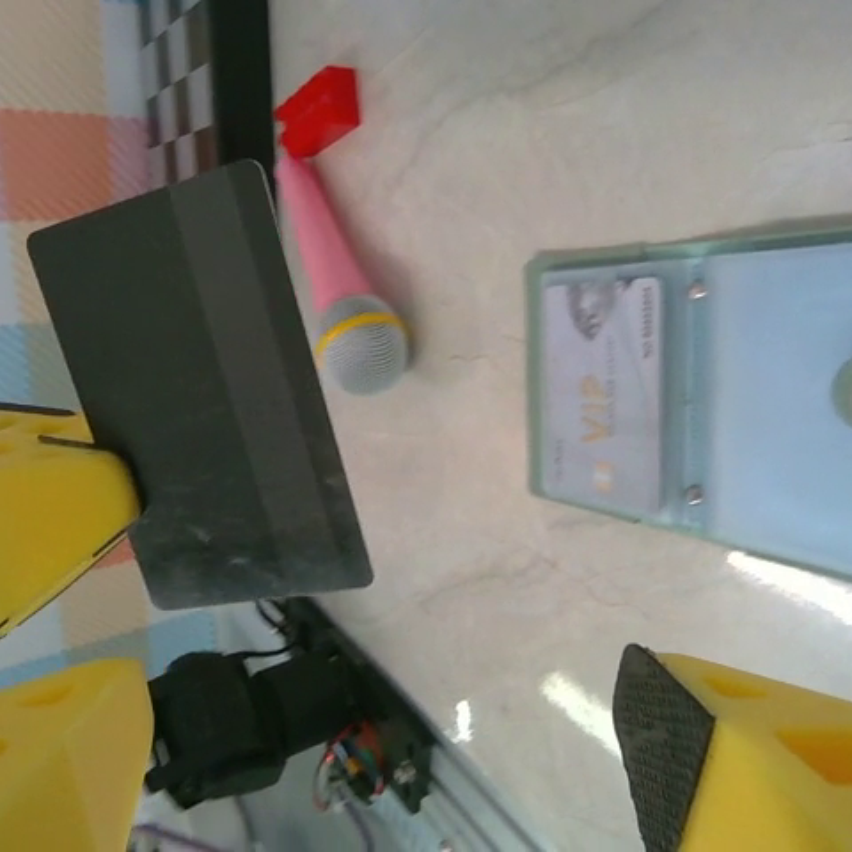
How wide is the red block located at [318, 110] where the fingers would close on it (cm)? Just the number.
3.9
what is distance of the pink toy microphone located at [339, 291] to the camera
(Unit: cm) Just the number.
38.4
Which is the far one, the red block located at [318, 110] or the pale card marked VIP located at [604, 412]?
red block
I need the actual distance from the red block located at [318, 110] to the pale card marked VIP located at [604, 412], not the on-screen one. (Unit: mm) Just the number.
252
